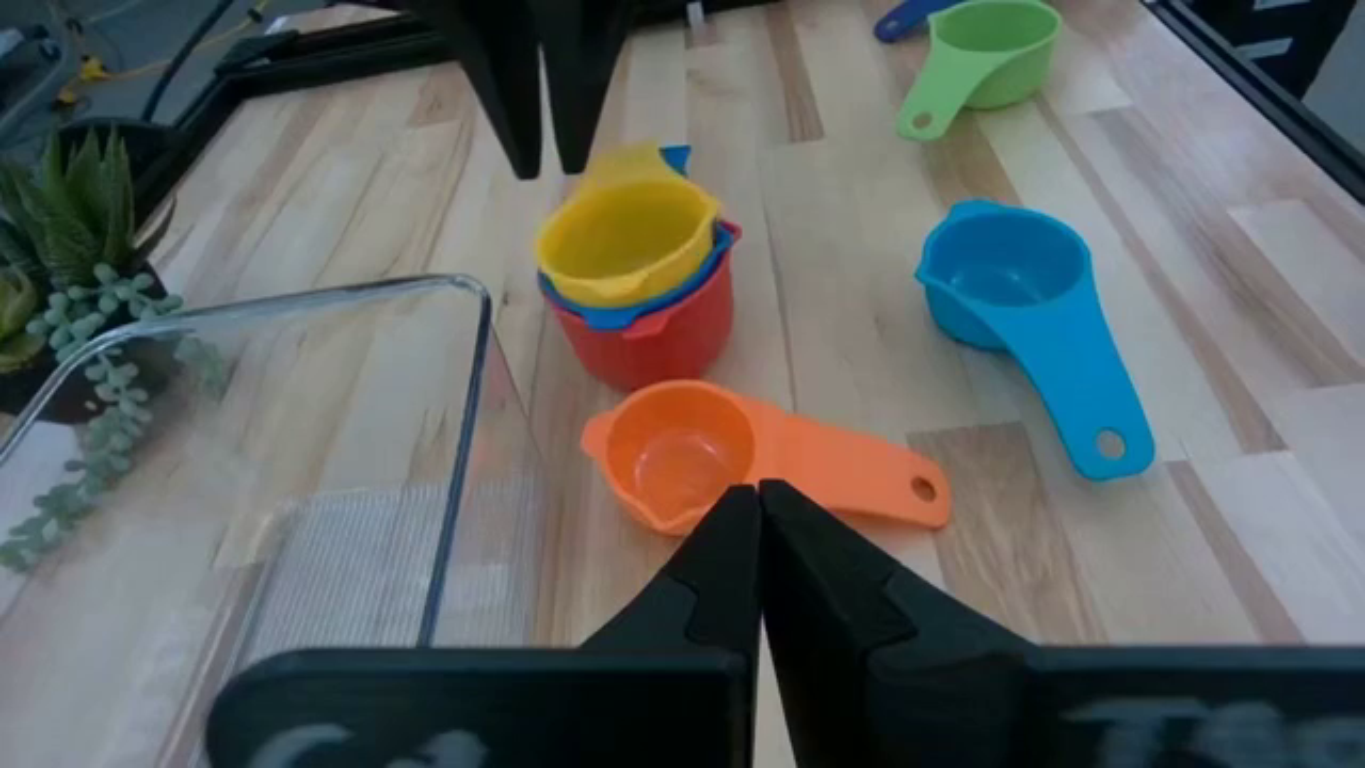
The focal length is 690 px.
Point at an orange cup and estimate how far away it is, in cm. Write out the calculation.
Pixel: (689, 440)
Edges: (594, 460), (907, 450)
Span in the image = √((907 - 594)² + (460 - 450)²) = 313 px
Real span ≈ 11.7 cm
Distance from the camera = focal length · real span / span in the image = 690 · 11.7 / 313 = 25.8 cm
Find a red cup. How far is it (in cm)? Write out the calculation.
Pixel: (670, 344)
Edges: (577, 353), (732, 306)
Span in the image = √((732 - 577)² + (353 - 306)²) = 162 px
Real span ≈ 7.0 cm
Distance from the camera = focal length · real span / span in the image = 690 · 7.0 / 162 = 29.8 cm
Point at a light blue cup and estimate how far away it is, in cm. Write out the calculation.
Pixel: (1007, 276)
Edges: (947, 215), (1149, 427)
Span in the image = √((1149 - 947)² + (427 - 215)²) = 293 px
Real span ≈ 12.0 cm
Distance from the camera = focal length · real span / span in the image = 690 · 12.0 / 293 = 28.3 cm
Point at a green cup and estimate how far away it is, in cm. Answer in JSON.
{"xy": [992, 35], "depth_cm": 42.1}
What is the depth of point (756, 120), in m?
0.445
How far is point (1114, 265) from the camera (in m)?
0.317
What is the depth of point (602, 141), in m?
0.457
